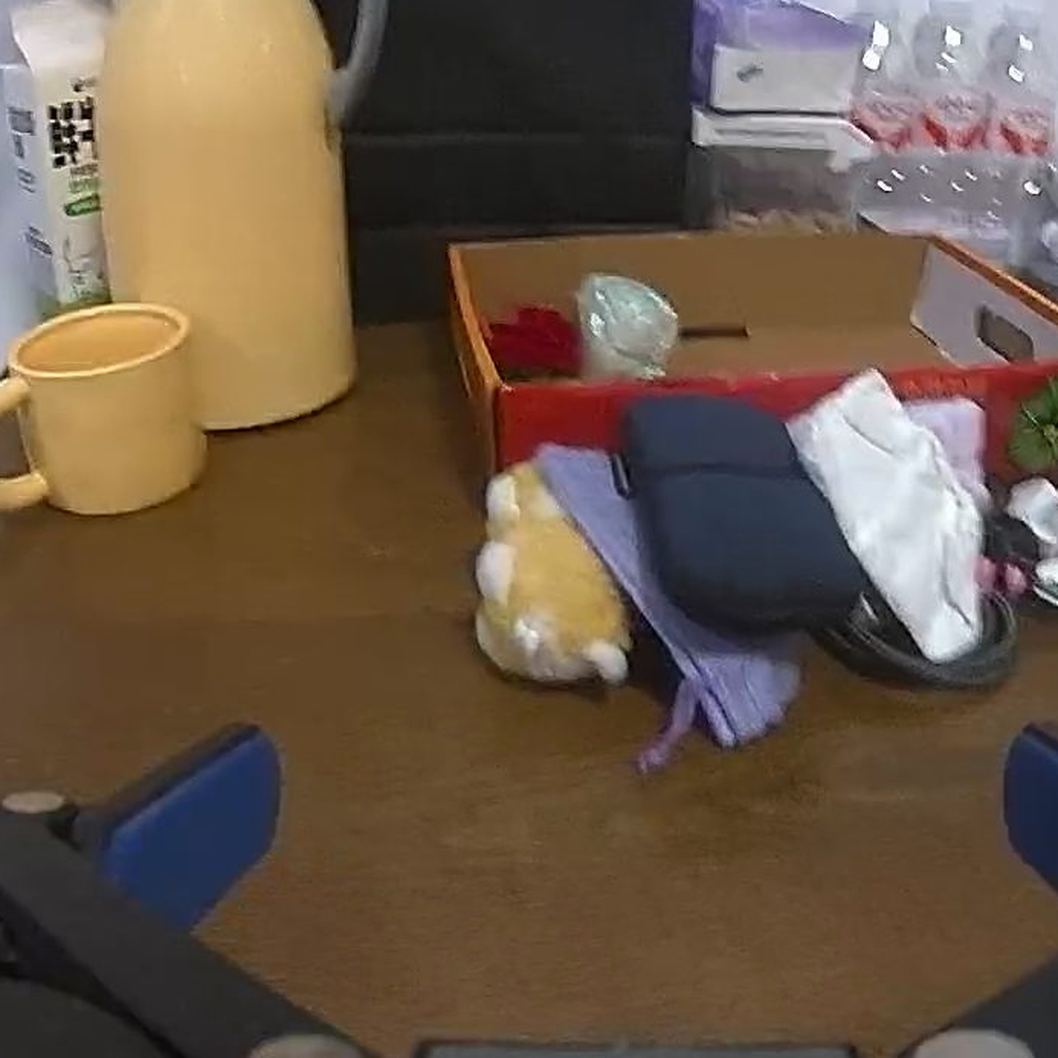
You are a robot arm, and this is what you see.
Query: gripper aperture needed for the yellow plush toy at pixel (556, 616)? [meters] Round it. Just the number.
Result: 0.05
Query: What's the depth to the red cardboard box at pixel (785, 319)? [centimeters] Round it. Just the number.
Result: 75
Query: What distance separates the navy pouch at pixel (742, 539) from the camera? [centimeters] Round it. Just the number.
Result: 40
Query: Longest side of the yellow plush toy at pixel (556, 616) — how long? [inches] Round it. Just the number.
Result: 3
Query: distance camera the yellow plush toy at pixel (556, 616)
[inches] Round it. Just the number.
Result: 16
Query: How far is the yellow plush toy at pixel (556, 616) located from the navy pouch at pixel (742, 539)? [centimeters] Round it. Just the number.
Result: 7
